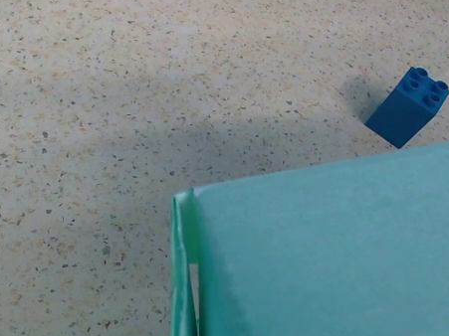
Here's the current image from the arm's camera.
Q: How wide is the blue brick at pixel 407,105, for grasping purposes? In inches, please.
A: 1.2 inches
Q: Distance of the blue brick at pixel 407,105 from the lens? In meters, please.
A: 0.258 meters
